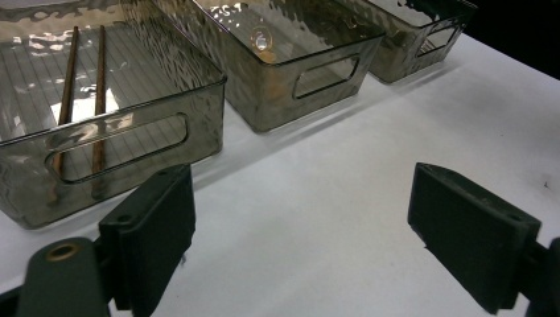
From the camera, how far is the point at (182, 226) (cm)? Just the number.
8.7
depth from camera for the point at (281, 219)
(in cm) Just the number.
22.3
the depth at the point at (501, 161) (cm)? Just the number.
30.3
How far from the camera would you say the point at (262, 246) is (cm)? Just the number.
20.6
how far between the point at (266, 229) and the point at (46, 57)
(in cm) Just the number.
29.9
